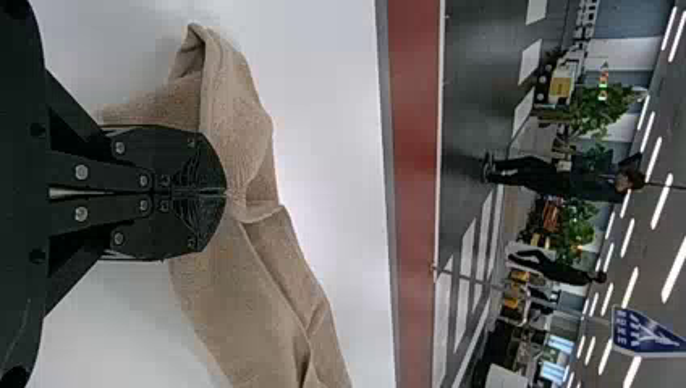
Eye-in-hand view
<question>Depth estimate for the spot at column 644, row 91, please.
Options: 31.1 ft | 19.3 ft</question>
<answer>31.1 ft</answer>
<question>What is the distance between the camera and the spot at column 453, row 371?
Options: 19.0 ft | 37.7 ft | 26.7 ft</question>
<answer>19.0 ft</answer>
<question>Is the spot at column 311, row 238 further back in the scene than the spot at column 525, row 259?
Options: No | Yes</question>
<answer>No</answer>
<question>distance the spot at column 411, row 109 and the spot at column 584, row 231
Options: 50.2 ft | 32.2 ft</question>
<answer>32.2 ft</answer>
